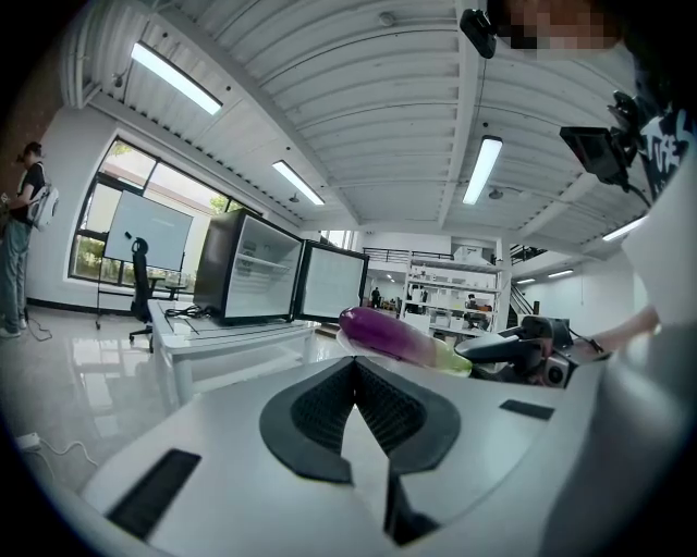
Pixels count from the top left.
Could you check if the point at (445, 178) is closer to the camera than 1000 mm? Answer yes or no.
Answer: no
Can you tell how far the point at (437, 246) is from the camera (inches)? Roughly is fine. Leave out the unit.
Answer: 158
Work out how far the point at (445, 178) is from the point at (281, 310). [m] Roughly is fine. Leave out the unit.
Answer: 2.67
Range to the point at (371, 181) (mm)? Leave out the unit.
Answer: 2480
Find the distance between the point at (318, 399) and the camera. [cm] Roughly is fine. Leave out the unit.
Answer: 7
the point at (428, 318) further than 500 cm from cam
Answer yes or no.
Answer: no
